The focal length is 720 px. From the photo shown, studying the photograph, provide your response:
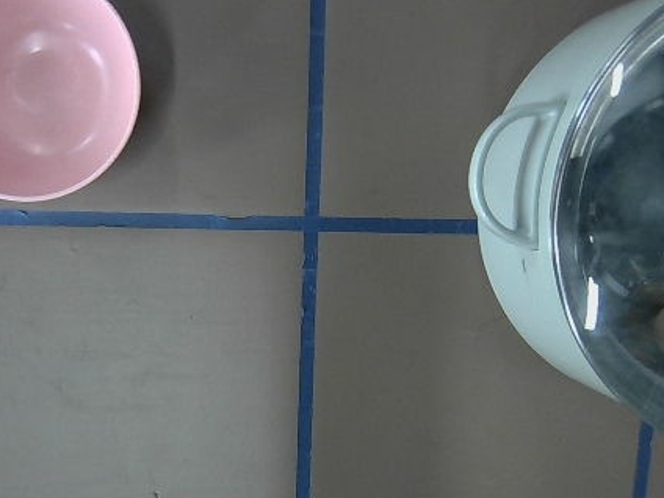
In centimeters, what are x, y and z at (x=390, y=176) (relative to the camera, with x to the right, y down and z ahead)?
(3.8, -4.8, 48.6)

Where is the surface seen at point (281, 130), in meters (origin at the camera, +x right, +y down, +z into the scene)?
(-0.033, -0.077, 0.477)

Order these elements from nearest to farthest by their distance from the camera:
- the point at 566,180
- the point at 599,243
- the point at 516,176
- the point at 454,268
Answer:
the point at 566,180, the point at 516,176, the point at 599,243, the point at 454,268

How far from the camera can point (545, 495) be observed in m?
0.517

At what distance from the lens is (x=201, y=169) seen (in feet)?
1.555

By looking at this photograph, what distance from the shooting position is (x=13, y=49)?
1.463 ft

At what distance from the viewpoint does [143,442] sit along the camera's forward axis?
0.486m

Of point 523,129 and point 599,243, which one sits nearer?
point 523,129

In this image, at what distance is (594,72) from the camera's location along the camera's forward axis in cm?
36.0

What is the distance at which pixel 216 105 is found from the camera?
0.471 m

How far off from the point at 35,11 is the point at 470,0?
0.889 ft

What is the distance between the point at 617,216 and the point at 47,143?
0.361 m

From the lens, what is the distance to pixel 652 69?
443 millimetres

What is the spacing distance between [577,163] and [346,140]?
0.163m

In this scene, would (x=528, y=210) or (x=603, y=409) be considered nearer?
(x=528, y=210)

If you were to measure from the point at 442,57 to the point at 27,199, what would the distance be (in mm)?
274

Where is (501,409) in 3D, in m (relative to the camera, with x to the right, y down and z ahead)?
(0.118, 0.112, 0.508)

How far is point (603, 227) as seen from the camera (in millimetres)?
465

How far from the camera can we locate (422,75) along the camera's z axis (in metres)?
0.482

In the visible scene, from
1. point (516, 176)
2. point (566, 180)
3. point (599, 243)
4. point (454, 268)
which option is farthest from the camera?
point (454, 268)

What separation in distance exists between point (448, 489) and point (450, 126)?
0.251 meters

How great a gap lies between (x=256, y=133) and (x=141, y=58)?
87 mm

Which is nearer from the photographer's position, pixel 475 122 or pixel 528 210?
pixel 528 210
